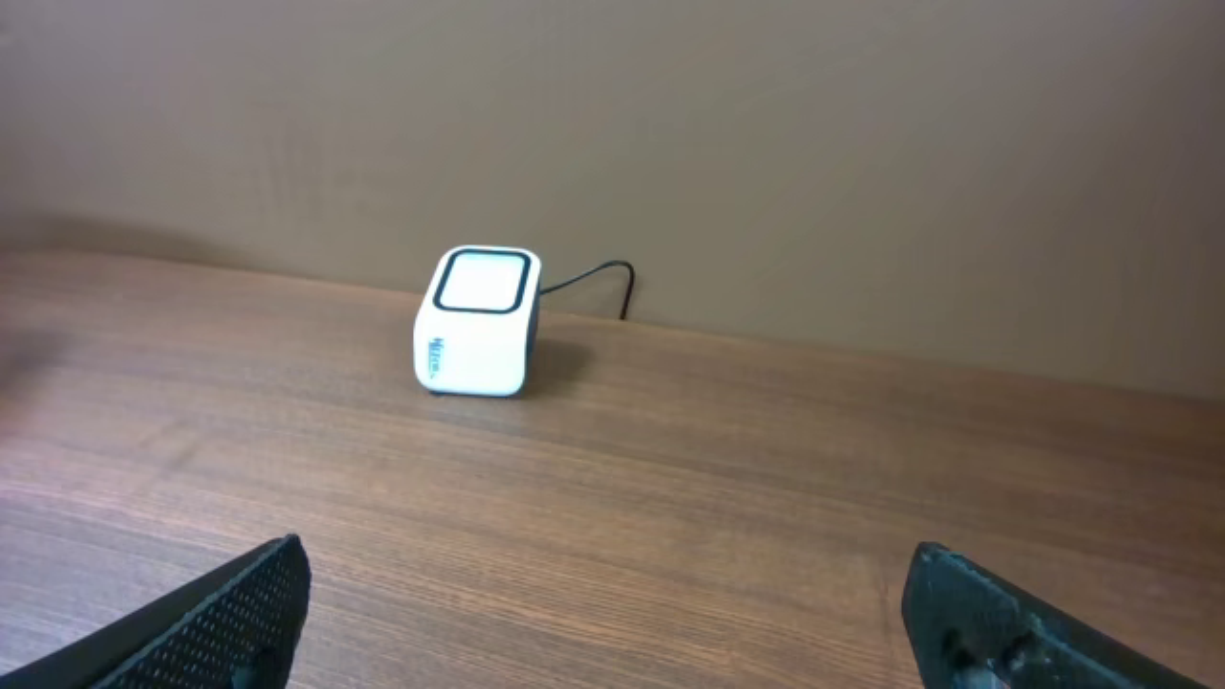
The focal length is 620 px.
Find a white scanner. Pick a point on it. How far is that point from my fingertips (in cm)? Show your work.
Where the fingertips would meet: pixel (605, 571), depth: about 9.5 cm
White scanner: pixel (473, 332), depth: about 48.2 cm
Forward = object depth - fingertip depth = 48.2 - 9.5 = 38.7 cm
Right of the fingertips: about -10.3 cm
Down from the fingertips: about -4.3 cm
Straight-line distance = sqrt(forward^2 + right^2 + down^2) = sqrt(38.7^2 + (-10.3)^2 + (-4.3)^2) = 40.3 cm
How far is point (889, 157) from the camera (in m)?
0.532
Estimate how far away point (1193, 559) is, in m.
0.370
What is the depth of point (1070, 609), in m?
0.330
